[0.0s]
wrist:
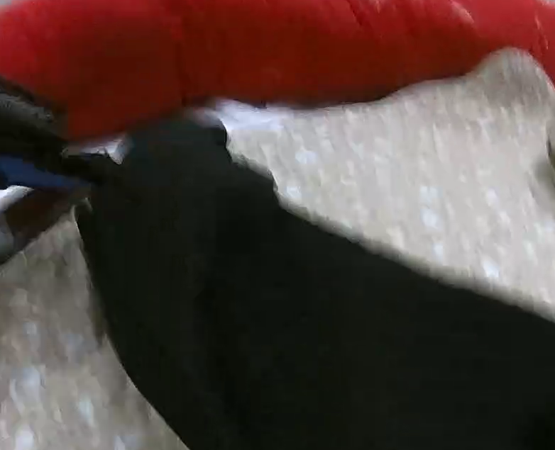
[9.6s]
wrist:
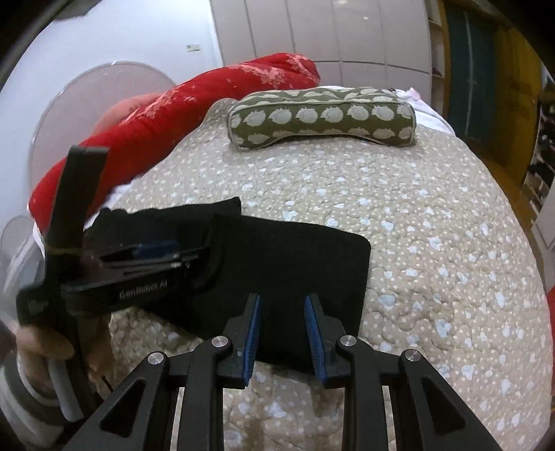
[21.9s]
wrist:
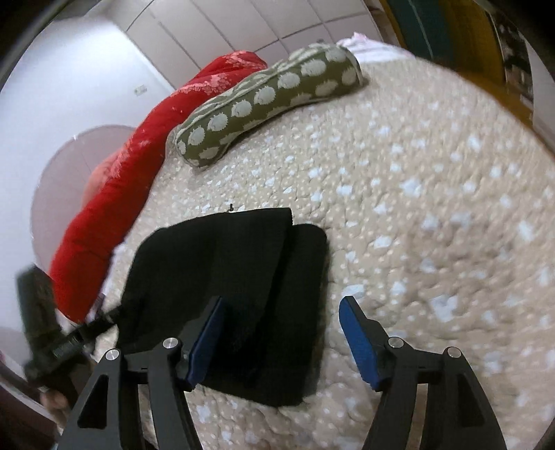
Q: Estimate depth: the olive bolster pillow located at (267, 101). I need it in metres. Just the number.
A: 0.309
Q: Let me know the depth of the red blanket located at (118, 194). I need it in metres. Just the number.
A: 0.462
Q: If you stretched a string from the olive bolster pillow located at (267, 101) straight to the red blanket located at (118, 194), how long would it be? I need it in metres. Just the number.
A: 0.468
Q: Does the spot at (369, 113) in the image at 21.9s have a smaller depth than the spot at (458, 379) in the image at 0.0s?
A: No.
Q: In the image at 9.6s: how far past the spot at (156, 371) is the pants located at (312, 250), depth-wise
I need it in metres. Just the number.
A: 0.117
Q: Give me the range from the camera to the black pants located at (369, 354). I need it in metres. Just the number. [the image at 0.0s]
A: 0.149
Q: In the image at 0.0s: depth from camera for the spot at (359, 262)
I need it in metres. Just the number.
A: 0.195
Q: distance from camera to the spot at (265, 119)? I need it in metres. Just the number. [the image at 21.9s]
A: 0.350
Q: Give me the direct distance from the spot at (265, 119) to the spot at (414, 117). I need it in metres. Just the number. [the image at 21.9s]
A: 0.267
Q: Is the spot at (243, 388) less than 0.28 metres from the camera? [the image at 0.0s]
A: Yes.
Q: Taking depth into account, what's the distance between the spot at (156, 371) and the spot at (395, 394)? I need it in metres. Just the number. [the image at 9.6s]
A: 0.085
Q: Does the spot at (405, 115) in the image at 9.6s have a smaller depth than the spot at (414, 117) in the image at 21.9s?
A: No.
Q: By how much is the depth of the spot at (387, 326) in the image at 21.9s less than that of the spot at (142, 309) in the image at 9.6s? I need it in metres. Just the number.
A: 0.082
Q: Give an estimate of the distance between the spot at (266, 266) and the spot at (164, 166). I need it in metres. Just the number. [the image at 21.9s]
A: 0.601
